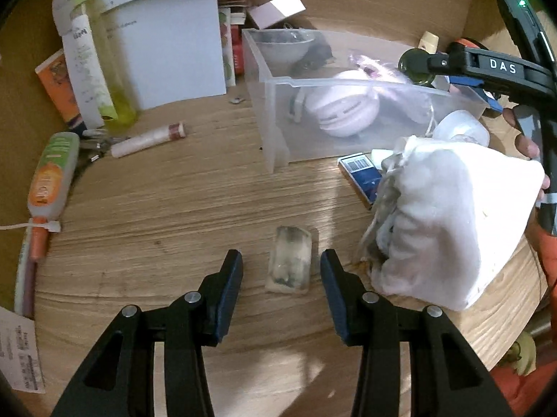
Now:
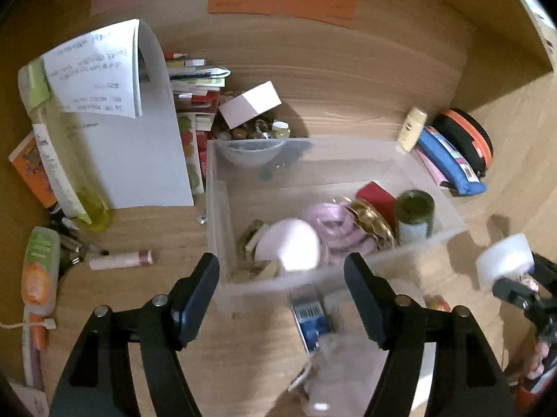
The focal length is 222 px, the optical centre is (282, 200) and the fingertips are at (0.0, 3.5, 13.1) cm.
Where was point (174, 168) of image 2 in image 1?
[210, 53]
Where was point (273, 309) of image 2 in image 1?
[319, 162]
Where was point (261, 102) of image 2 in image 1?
[287, 8]
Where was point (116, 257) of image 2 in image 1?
[143, 134]
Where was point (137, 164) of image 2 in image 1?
[172, 53]
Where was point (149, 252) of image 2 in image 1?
[180, 124]
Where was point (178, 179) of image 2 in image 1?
[213, 65]
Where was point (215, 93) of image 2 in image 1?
out of view
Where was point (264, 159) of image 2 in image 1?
[294, 54]
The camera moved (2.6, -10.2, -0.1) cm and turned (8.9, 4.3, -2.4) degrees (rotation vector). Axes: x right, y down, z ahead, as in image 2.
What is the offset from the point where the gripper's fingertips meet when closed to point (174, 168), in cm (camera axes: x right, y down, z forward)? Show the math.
Match in image 1: (210, 53)
Lens distortion: too large to triangulate
Estimated depth ≈ 21.6 cm
Right of the camera ≈ -11.7 cm
Down from the camera ≈ -3.4 cm
Offset = (right, down, depth) - fingertips = (-11.7, -3.4, 21.6) - (0.0, 3.5, 13.1) = (-11.7, -6.9, 8.5) cm
Would closing now pinch that exact spot? no
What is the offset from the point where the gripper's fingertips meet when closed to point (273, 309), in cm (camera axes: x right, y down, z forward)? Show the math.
Match in image 1: (319, 162)
Lens distortion: too large to triangulate
Estimated depth ≈ 18.7 cm
Right of the camera ≈ -0.9 cm
Down from the camera ≈ 10.0 cm
Offset = (right, down, depth) - fingertips = (-0.9, 10.0, 18.7) - (0.0, 3.5, 13.1) = (-0.9, 6.5, 5.6) cm
Would closing now pinch that exact spot? no
